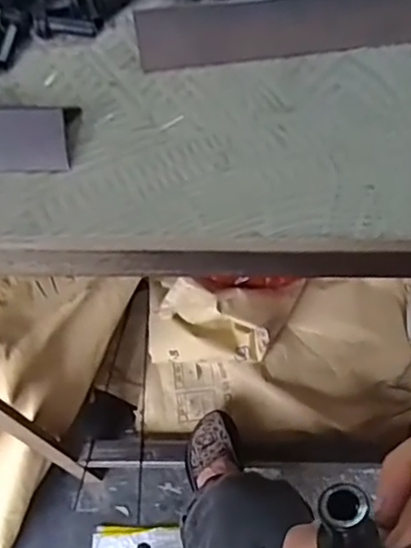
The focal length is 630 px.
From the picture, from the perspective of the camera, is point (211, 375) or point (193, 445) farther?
point (211, 375)

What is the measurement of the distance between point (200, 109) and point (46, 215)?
0.123 metres

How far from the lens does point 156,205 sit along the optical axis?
41.6 centimetres

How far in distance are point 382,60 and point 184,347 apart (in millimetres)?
667

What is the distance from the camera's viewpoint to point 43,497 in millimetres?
1102

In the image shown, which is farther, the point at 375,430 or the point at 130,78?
the point at 375,430

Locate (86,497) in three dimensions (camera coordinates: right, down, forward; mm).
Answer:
(-211, 403, 1130)

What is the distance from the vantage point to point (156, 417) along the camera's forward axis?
107.0cm

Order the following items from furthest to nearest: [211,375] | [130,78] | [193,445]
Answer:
[211,375] → [193,445] → [130,78]

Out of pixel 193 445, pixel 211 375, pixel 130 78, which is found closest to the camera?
pixel 130 78

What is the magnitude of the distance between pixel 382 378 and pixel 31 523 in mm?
663

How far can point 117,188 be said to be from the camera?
426 mm

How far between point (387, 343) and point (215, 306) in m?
0.336

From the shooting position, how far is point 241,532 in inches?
20.07

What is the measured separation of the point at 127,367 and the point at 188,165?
810 mm

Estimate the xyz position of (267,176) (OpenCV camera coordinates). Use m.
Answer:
(0.041, -0.058, 0.417)

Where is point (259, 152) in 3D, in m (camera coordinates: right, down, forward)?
(0.037, -0.074, 0.429)

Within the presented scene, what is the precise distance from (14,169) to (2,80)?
3.16 inches

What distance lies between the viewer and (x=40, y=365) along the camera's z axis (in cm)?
89.7

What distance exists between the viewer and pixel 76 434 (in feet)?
3.493

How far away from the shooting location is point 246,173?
420 mm

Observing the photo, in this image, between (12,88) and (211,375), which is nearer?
(12,88)

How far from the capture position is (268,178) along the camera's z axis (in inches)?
16.39
